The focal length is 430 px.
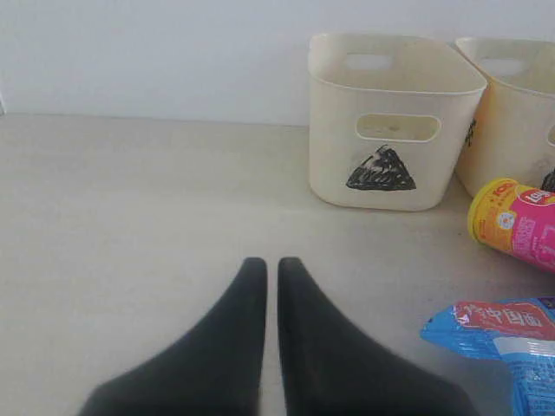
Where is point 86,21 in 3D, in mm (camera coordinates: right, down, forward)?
(-270, -239, 615)

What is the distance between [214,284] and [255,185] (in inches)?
6.77

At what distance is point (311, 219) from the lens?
0.47m

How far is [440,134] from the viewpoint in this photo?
1.389 feet

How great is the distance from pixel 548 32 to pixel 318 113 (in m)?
0.40

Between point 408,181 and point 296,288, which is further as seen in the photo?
point 408,181

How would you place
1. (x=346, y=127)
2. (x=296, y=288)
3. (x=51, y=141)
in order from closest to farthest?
(x=296, y=288), (x=346, y=127), (x=51, y=141)

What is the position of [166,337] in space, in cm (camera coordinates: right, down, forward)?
(-8.5, 11.6, 33.3)

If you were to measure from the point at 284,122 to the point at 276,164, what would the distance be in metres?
0.14

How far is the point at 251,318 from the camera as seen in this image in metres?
0.08

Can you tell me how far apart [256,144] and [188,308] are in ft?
1.05

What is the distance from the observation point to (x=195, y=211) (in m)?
0.48

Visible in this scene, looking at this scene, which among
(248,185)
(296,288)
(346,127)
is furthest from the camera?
(248,185)

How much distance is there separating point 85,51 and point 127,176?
0.23 metres

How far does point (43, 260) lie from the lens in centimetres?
40.3

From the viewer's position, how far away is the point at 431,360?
0.32 m

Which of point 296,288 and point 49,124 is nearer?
point 296,288

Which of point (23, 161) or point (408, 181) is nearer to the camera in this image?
point (408, 181)

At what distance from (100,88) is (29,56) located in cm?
10.6

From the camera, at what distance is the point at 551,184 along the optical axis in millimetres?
457

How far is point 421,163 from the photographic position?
44.4 cm

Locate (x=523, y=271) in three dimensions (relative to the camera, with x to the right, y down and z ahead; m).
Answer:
(0.234, 0.079, 0.408)

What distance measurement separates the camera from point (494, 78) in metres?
0.45
